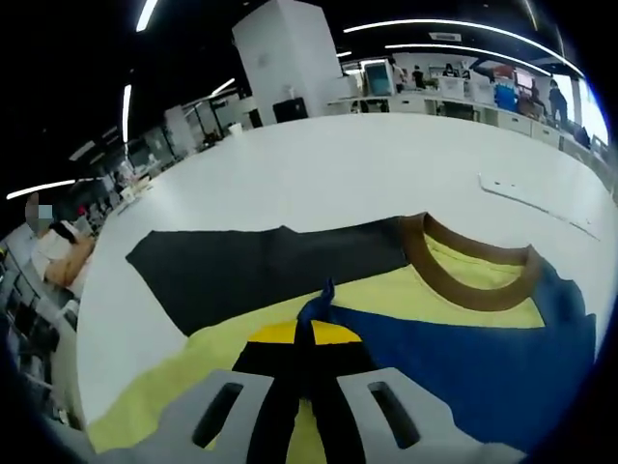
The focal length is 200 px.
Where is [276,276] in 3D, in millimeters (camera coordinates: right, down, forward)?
(-25, 39, 172)

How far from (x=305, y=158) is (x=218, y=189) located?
0.650ft

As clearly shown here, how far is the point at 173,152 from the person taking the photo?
475.9 centimetres

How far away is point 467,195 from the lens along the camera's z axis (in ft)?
0.63

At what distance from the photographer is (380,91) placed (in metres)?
1.69

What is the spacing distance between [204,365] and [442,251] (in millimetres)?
207

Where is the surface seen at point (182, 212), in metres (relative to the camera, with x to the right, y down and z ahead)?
(-0.256, -0.042, 0.371)

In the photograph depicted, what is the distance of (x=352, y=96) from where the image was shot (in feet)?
6.35

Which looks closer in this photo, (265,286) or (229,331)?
(229,331)

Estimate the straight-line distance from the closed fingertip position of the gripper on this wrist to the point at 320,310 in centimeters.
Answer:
0.4

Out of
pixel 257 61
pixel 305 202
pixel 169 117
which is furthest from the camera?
pixel 169 117

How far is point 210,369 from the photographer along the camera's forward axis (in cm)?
11.0

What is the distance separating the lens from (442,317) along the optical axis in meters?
0.10

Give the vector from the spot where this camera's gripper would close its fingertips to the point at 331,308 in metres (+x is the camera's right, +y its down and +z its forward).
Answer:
(0.007, -0.002, 0.007)

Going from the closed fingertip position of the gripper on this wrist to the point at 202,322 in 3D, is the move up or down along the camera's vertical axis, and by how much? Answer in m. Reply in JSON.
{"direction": "down", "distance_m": 0.023}

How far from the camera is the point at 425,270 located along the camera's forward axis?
0.445 feet

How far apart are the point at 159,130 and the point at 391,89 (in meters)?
5.90

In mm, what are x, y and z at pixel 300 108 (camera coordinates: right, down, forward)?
(-58, -1541, 2221)

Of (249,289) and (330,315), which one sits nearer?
(330,315)

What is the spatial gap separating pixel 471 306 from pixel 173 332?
248 millimetres

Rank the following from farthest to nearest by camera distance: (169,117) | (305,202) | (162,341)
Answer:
1. (169,117)
2. (305,202)
3. (162,341)

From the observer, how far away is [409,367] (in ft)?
0.28

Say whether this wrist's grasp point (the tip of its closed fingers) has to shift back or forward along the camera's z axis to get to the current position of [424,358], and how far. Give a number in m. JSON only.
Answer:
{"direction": "back", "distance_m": 0.040}

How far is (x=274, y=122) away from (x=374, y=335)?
317.3 cm

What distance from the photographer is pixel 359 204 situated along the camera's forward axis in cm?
23.1

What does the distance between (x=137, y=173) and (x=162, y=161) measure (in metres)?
0.85
